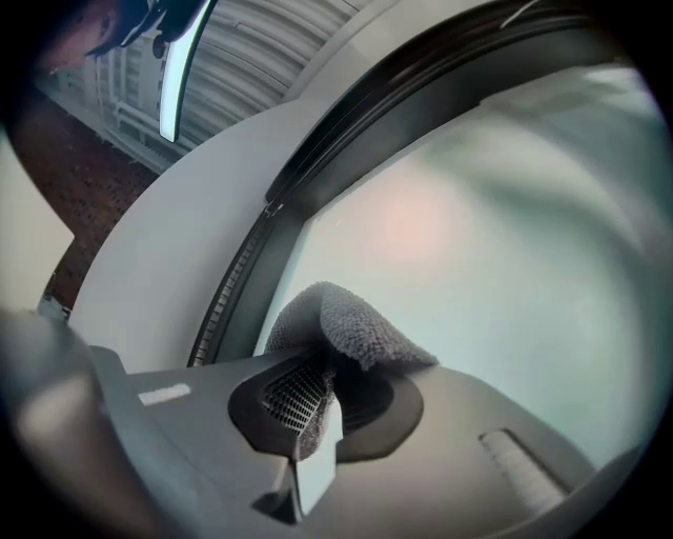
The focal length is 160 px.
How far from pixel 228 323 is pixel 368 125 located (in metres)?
0.359

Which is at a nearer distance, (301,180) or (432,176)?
(432,176)

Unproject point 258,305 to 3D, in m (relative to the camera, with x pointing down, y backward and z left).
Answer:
(0.067, -0.256, 0.134)

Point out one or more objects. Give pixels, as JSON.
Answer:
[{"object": "glass", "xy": [505, 242]}, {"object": "cloth", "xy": [352, 321]}]

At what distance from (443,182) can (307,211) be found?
28.3 cm

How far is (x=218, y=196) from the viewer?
1.057 ft

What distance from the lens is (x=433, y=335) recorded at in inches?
2.99

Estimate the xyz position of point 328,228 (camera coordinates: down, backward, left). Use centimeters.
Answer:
(-6.0, -24.3, 1.1)

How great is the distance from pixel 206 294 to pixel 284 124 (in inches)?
29.20

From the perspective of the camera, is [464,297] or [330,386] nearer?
[464,297]

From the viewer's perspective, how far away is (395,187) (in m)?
0.163

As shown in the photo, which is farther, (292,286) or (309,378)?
(292,286)

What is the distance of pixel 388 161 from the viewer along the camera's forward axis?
8.00 inches

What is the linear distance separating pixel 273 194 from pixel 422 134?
0.296 metres

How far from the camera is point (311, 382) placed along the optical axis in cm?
8.8

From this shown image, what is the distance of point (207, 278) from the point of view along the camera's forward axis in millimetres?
275

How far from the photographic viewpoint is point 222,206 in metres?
0.326

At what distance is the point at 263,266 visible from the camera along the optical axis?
280 millimetres
